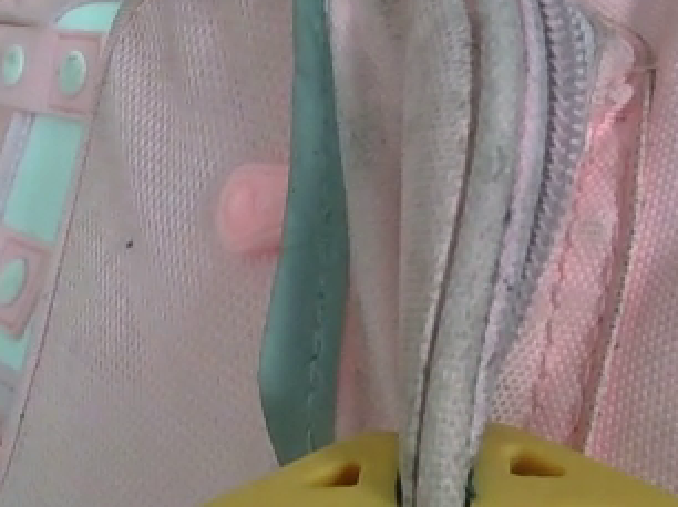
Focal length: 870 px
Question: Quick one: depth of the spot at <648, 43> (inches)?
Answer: About 4.8 inches.

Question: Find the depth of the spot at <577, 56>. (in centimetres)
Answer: About 10.0 centimetres.

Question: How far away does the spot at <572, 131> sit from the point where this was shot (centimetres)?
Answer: About 9.9 centimetres.

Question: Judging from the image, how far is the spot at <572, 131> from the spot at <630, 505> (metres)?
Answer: About 0.044 metres.

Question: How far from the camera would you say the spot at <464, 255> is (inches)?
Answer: About 3.4 inches.

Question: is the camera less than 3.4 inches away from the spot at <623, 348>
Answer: No.

